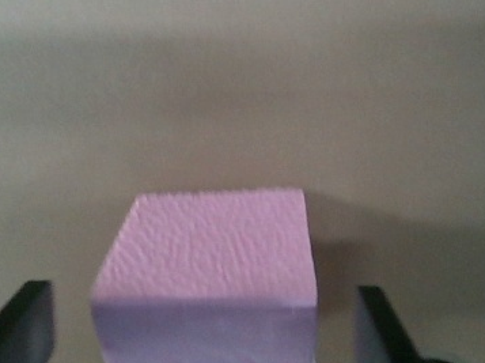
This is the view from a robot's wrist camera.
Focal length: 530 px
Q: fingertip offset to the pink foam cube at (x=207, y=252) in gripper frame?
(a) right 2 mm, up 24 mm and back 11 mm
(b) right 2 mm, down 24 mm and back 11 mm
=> a
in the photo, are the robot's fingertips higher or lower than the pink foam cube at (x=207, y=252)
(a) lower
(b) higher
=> a
